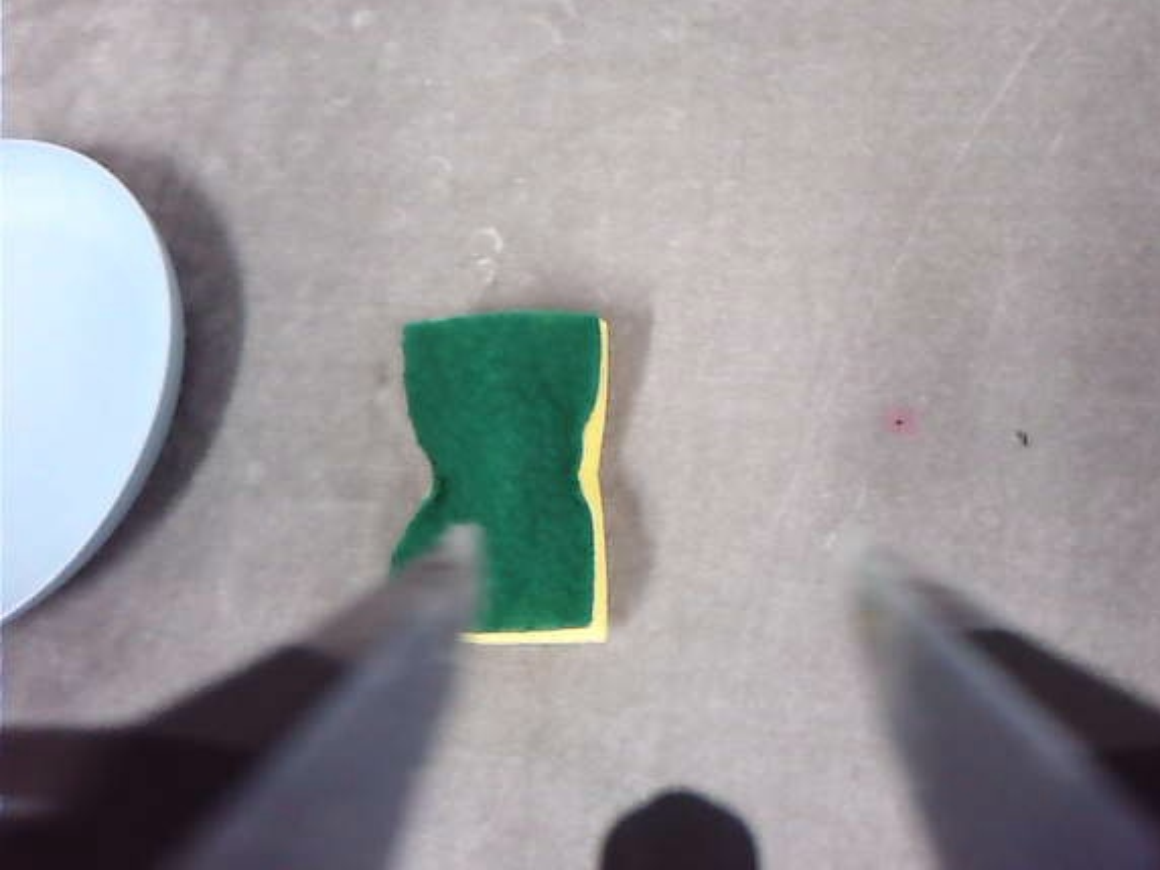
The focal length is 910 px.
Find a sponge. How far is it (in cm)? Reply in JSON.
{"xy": [508, 388], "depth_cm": 28.8}
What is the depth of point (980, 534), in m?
0.283
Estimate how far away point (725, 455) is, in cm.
30.5
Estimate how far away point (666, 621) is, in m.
0.294
